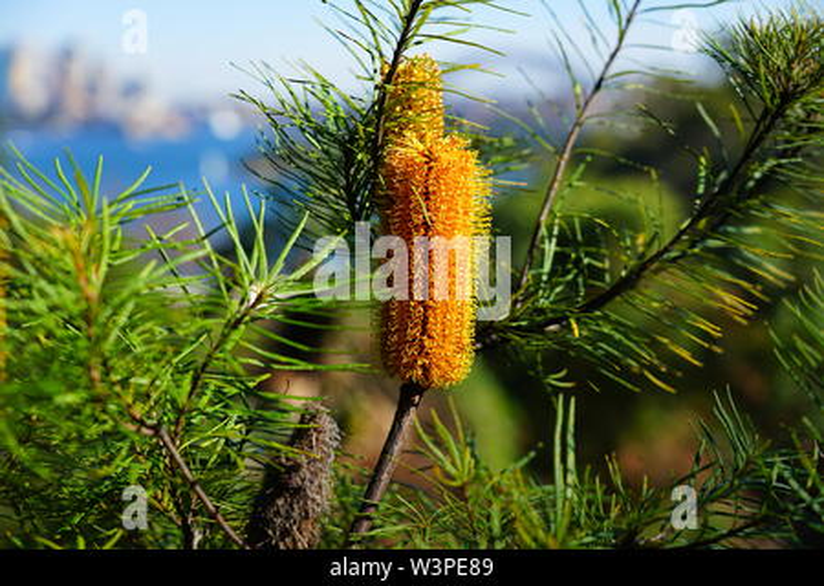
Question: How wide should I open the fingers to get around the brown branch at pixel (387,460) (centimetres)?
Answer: 1.2 centimetres

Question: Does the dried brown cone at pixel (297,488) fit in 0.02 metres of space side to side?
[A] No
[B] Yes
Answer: [A]

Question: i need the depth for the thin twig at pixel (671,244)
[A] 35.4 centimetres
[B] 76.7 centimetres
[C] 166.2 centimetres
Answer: [B]

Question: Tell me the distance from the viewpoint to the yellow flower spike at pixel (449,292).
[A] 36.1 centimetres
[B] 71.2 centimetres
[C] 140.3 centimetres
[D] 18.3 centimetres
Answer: [B]

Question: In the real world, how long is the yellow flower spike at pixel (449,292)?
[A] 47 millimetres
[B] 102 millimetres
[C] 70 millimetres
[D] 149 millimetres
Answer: [D]

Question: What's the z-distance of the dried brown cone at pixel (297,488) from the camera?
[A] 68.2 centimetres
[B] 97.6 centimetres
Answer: [A]

